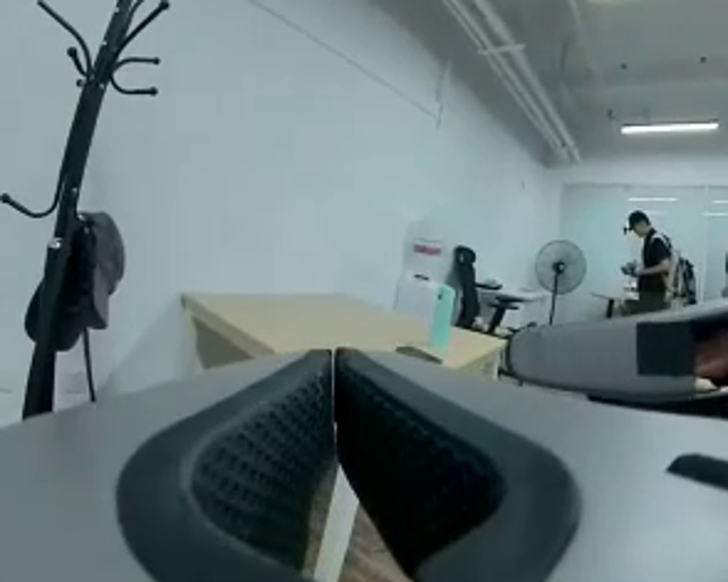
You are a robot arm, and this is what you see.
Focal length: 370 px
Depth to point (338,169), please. The range from the camera to point (338,169) is 216.5 centimeters.
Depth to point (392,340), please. The range from the camera to point (392,340) is 152.4 centimeters.
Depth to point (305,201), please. The range from the camera to point (305,201) is 203.0 centimeters.
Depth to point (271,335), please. The range from the camera to point (271,335) is 131.1 centimeters.
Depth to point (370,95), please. The range from the camera to point (370,95) is 224.2 centimeters.
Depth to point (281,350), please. The range from the camera to point (281,350) is 118.4 centimeters.
